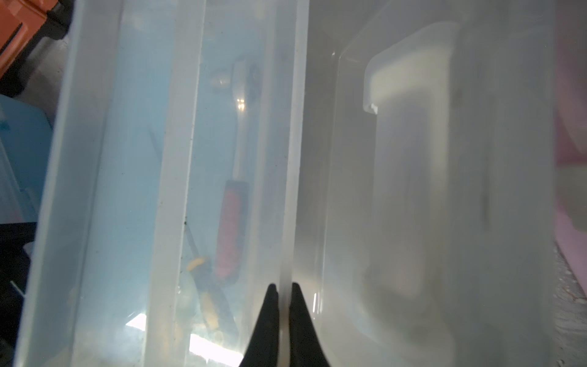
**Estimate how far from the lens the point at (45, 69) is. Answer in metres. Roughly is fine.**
0.34 m from the camera.

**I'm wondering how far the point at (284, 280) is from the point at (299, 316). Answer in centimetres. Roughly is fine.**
It's about 2 cm.

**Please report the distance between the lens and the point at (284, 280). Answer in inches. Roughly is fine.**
That's 4 in.

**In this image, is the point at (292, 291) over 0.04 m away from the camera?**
Yes

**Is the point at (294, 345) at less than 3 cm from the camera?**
No

